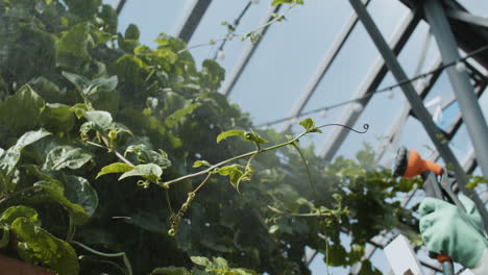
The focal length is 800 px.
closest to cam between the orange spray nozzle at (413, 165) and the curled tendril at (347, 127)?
curled tendril
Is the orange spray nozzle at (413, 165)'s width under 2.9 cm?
Nope.
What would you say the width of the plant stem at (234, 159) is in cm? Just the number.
0.4
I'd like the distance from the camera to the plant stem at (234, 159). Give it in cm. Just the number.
106.7
